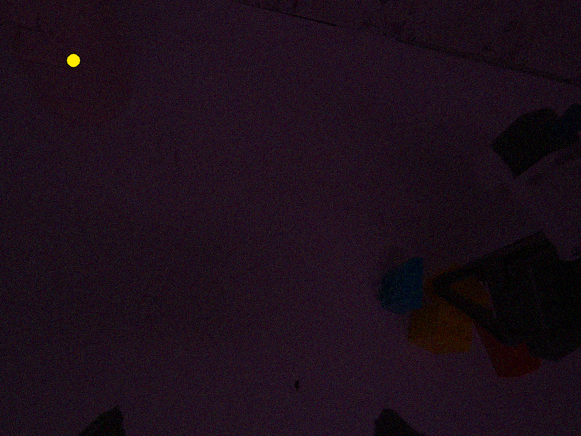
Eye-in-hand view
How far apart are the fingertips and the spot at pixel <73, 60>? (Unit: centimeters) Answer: It measures 29.0 centimeters.
